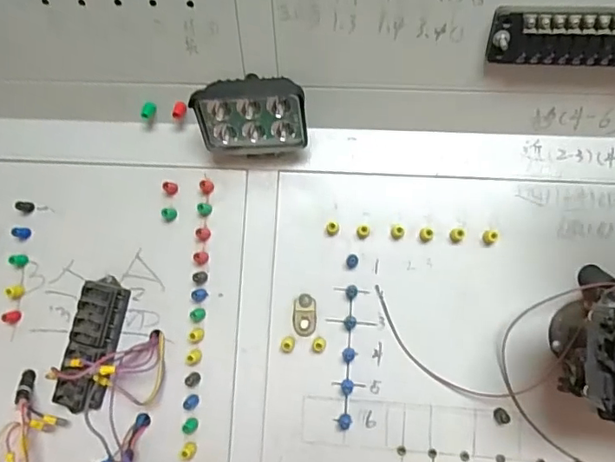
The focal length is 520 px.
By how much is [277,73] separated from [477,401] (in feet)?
1.303

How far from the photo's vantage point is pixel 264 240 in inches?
22.53

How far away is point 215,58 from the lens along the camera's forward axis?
1.736 ft

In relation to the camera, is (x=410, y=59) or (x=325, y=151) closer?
(x=410, y=59)

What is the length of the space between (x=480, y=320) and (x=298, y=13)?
0.361m

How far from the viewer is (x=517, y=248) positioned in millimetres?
546

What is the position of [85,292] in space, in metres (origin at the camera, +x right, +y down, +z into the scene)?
(-0.237, 0.065, 0.554)

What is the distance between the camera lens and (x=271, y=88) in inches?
19.89

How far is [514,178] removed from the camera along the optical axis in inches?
21.99

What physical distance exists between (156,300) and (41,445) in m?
0.198

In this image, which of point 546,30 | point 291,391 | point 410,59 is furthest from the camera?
point 291,391

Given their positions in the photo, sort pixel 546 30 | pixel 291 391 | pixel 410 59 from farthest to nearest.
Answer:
pixel 291 391
pixel 410 59
pixel 546 30

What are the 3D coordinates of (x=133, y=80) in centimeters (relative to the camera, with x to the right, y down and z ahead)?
(-18.8, -16.2, 56.0)

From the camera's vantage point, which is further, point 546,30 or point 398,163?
point 398,163

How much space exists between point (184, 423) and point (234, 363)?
0.082 m

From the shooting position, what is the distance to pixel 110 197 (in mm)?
587

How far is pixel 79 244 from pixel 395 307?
14.25 inches

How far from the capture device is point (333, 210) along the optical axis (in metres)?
0.566

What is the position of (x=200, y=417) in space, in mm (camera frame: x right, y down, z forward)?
(-116, 202, 563)

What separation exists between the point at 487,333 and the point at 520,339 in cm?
3.3

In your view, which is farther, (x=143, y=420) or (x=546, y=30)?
(x=143, y=420)

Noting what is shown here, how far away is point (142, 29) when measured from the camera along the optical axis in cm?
51.5

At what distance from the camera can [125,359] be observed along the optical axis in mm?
548
